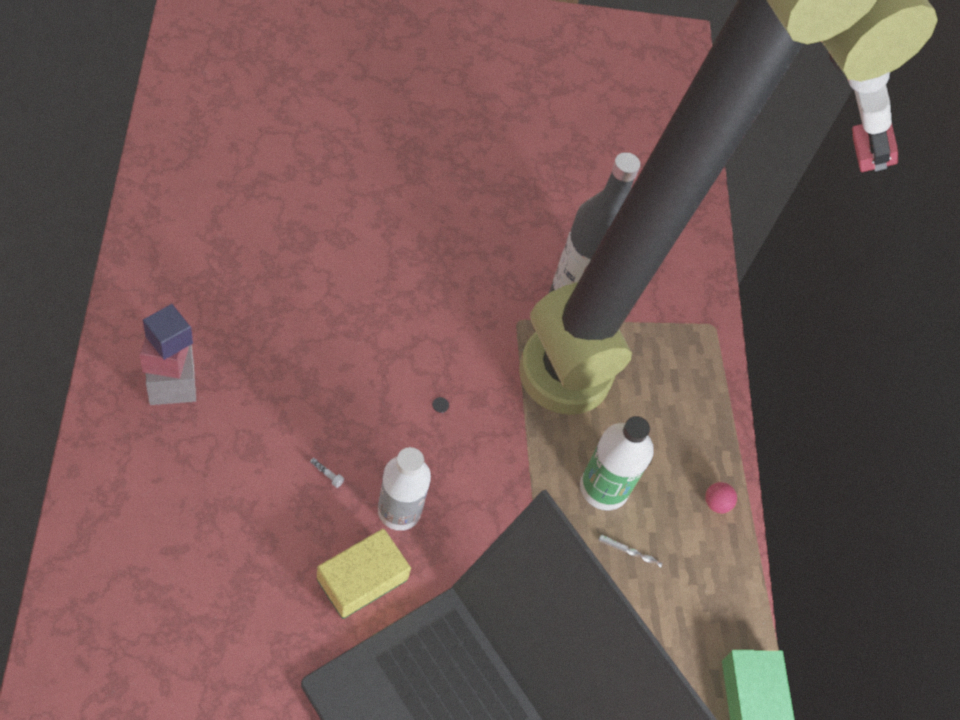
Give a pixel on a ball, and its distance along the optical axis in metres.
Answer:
[721,497], 1.525 metres

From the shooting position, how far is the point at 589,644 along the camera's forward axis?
1.318 metres

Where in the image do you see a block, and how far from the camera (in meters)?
[168,331], 1.411 meters

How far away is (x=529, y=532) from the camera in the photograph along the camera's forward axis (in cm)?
135.3

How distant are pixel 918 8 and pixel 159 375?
0.940 meters

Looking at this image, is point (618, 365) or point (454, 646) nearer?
point (454, 646)

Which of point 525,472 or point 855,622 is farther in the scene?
point 855,622

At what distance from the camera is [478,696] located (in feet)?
4.518

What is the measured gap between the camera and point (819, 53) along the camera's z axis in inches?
134.65

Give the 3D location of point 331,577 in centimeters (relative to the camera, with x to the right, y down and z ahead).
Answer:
(-17.2, 25.1, 139.4)

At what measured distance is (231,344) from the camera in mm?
1578

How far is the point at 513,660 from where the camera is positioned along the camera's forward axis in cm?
139.0

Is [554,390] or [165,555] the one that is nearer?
[165,555]

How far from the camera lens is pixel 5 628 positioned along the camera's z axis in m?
2.279

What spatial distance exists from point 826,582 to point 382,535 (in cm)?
99.0

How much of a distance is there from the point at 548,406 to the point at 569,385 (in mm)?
67

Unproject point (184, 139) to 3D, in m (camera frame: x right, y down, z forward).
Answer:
(-0.426, -0.318, 1.739)

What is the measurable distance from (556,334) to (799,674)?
1010 millimetres

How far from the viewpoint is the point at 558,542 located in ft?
4.357
